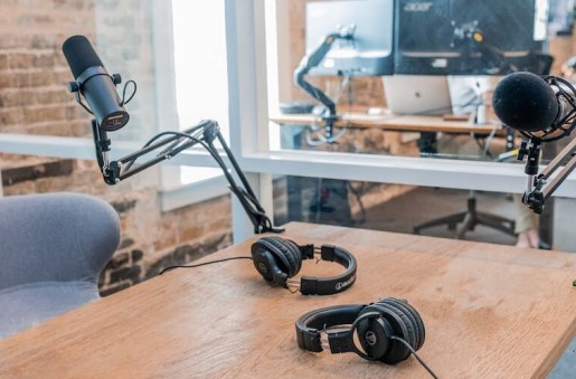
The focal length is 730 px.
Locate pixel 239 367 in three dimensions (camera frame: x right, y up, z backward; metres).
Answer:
(-0.07, -0.27, -1.10)

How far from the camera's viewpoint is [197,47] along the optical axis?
2660 mm

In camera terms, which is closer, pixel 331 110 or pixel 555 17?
pixel 331 110

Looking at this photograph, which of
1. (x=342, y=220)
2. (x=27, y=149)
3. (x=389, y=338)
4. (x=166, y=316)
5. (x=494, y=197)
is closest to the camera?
(x=389, y=338)

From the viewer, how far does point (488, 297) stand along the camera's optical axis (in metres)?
1.33

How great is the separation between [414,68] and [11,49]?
168 cm

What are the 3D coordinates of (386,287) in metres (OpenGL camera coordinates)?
(0.19, -0.19, -1.40)

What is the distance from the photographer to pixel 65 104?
2795 mm

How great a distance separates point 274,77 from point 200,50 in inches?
11.6

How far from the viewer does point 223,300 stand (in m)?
1.39

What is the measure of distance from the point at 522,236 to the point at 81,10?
2.41 meters

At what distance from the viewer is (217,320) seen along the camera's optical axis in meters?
1.29

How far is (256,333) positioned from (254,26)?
1.15 meters

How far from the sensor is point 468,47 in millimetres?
3077

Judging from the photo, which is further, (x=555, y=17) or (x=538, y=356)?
(x=555, y=17)

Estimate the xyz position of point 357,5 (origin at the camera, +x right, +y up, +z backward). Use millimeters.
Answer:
(320, 851, -3355)

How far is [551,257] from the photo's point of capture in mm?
1558

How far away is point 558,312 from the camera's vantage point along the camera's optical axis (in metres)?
1.26

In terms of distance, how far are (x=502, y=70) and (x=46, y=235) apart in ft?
6.63

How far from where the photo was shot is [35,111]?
9.16ft

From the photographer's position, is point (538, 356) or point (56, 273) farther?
point (56, 273)

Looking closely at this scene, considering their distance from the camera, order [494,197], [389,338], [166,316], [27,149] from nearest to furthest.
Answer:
[389,338]
[166,316]
[27,149]
[494,197]

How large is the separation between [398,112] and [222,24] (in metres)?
1.91
